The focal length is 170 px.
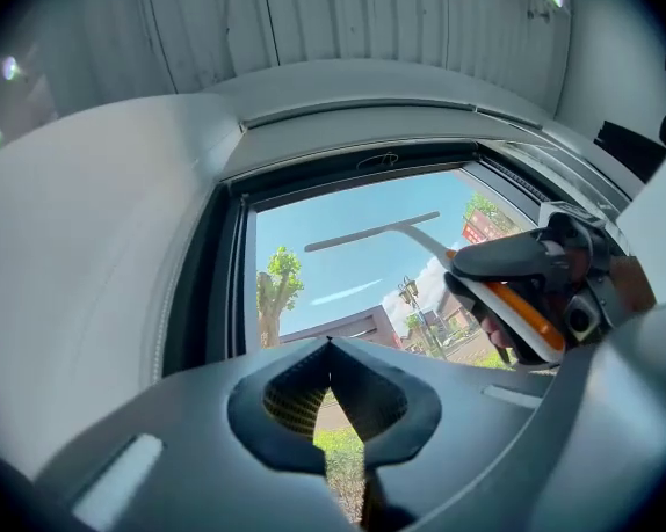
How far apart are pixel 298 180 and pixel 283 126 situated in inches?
19.76

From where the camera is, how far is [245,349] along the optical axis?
195mm

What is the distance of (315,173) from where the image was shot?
372mm

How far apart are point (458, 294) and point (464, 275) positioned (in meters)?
0.02

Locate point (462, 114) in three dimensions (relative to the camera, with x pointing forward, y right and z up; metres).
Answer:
(0.767, 0.876, 0.993)

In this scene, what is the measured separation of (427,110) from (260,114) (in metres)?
0.96

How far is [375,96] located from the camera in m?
0.78

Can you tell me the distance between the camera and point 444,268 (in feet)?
0.44

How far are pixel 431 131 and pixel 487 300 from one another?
1.530ft

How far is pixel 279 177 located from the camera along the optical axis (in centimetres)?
36.1

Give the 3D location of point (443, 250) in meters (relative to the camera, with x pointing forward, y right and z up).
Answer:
(0.141, 0.098, 0.012)

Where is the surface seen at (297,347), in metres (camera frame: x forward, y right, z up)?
(0.090, -0.019, -0.044)

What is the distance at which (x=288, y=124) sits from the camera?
64.4 centimetres

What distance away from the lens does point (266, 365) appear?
7.2cm

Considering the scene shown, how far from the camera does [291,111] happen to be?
0.73 metres

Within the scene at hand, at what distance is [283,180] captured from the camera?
14.31 inches
